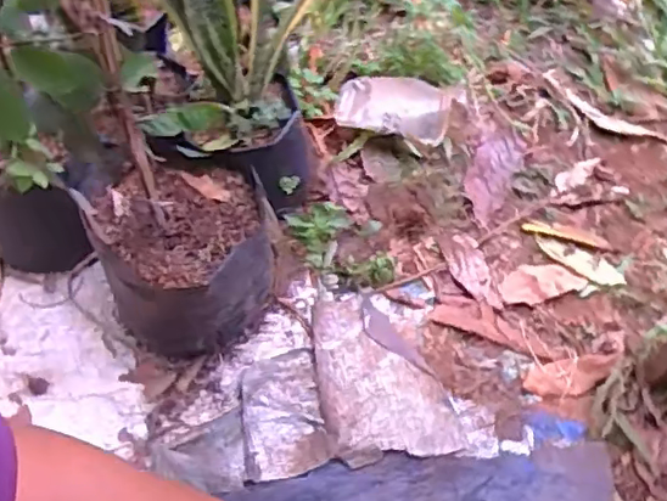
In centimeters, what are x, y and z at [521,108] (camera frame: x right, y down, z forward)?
(27.7, -20.9, 104.7)

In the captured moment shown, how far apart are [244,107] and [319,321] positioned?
272 mm

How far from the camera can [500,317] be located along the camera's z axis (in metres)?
0.90

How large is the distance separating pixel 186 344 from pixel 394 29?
55.6 centimetres

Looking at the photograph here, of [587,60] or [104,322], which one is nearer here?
[104,322]

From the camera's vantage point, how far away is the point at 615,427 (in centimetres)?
81.6

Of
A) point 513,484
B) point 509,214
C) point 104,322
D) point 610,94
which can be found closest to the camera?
point 513,484

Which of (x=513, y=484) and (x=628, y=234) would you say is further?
(x=628, y=234)

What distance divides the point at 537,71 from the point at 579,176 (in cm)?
20.0

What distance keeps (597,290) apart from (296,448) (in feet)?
1.44

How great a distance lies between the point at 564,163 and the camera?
1.00 meters

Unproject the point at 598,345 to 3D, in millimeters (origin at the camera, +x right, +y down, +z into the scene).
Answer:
(325, 117, 873)

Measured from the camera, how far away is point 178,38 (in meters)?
0.96

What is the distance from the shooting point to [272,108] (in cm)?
84.7

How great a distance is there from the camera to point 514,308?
2.970 feet

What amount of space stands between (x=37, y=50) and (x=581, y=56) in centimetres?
85.6

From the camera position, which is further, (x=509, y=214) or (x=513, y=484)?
(x=509, y=214)

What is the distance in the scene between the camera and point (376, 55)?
1.02m

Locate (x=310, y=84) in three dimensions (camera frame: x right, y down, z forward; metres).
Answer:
(-0.032, -0.236, 1.008)

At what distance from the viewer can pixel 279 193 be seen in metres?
0.91

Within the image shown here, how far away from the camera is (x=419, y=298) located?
0.91 m

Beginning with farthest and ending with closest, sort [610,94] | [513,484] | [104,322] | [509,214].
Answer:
[610,94] > [509,214] > [104,322] > [513,484]

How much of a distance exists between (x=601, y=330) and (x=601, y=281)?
0.275 feet
